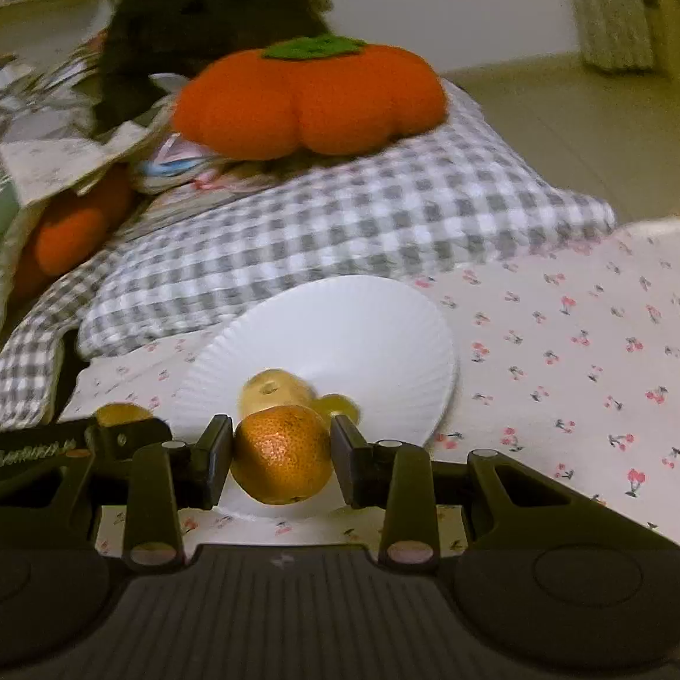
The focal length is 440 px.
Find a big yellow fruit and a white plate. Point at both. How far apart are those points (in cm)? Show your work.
Big yellow fruit: pixel (282, 464), depth ≈ 12.6 cm
White plate: pixel (370, 340), depth ≈ 32.2 cm
Gap in the image plane ≈ 7.3 cm
Depth gap = 32.2 - 12.6 = 19.6 cm
Straight-line distance = √(gap in the image plane² + depth gap²) = √(7.3² + 19.6²) = 20.9 cm
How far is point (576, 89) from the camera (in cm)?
138.7
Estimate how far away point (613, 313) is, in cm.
26.0
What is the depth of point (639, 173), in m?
0.897
